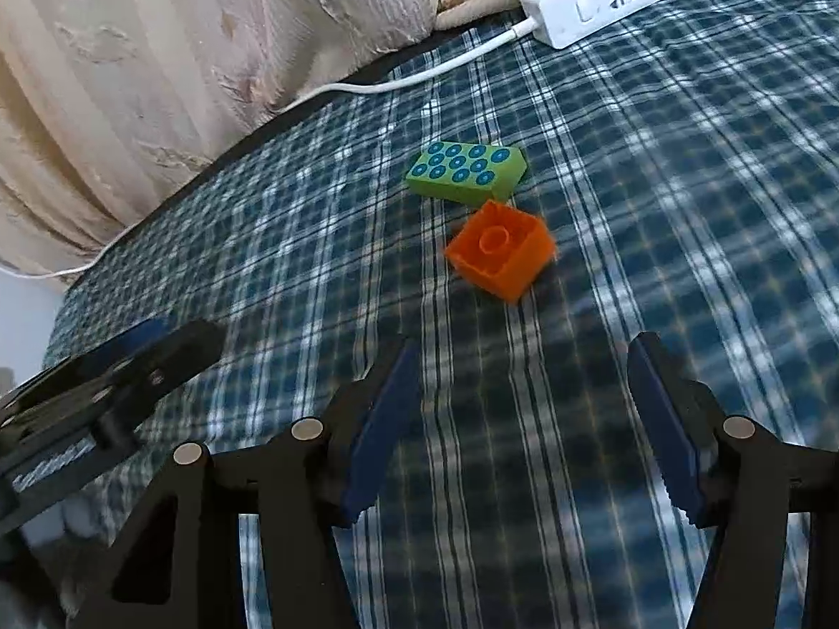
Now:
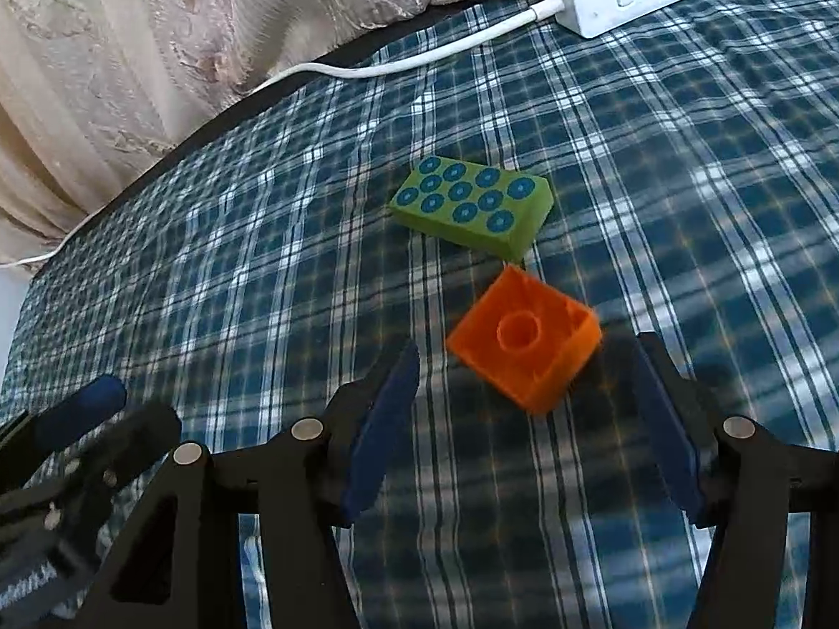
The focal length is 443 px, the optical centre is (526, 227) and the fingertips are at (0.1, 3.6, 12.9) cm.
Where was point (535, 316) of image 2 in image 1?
[505, 229]
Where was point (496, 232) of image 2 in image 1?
[482, 185]
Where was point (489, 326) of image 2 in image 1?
[474, 237]
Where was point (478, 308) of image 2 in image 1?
[467, 227]
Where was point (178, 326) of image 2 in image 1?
[229, 293]
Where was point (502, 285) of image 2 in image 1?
[484, 212]
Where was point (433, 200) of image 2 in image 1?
[438, 170]
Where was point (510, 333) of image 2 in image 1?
[488, 240]
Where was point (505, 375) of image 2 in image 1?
[486, 269]
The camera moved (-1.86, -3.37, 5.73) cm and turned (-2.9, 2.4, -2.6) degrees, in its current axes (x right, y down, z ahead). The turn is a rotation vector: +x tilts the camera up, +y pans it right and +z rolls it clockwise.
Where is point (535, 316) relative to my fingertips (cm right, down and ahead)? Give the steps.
Match in image 1: (505, 229)
Lens distortion: small
Without the rotation = (505, 229) rotated by (2.9, -2.4, 2.6) degrees = (487, 205)
Disparity in y = 205 - 316 = -111 px
Pixels from centre = 205 - 227 = -22 px
Depth = (focal length · move down - pixels from centre · move ahead) / disparity = (443 · (-3.37) - (-22) · 5.73) / (-111) = (-1492.91 - (-126.06)) / (-111) = -1366.85 / (-111) = 12.3 cm
Right of the camera = (x - centre x) · depth / focal length = (535 - 526) · 12.3 / 443 = 0.2 cm
Down from the camera = (y - centre y) · depth / focal length = (316 - 227) · 12.3 / 443 = 2.5 cm
From the fingertips = (right, down, depth) - fingertips = (0.2, 2.5, 12.3) - (0.1, 3.6, 12.9) = (0.1, -1.1, -0.6) cm
Would closing now pinch that exact spot? maybe
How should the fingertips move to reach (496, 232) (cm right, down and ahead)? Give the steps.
Match in image 1: (482, 185)
Lens distortion: small
Without the rotation = (482, 185) rotated by (2.9, -2.4, 2.6) degrees = (465, 160)
Disparity in y = 160 - 232 = -72 px
Pixels from centre = 160 - 227 = -67 px
Depth = (focal length · move down - pixels from centre · move ahead) / disparity = (443 · (-3.37) - (-67) · 5.73) / (-72) = (-1492.91 - (-383.91)) / (-72) = -1109 / (-72) = 15.4 cm
Right of the camera = (x - centre x) · depth / focal length = (496 - 526) · 15.4 / 443 = -1.0 cm
Down from the camera = (y - centre y) · depth / focal length = (232 - 227) · 15.4 / 443 = 0.2 cm
From the fingertips = (right, down, depth) - fingertips = (-1.0, 0.2, 15.4) - (0.1, 3.6, 12.9) = (-1.1, -3.4, 2.5) cm
Would closing now pinch that exact spot? no
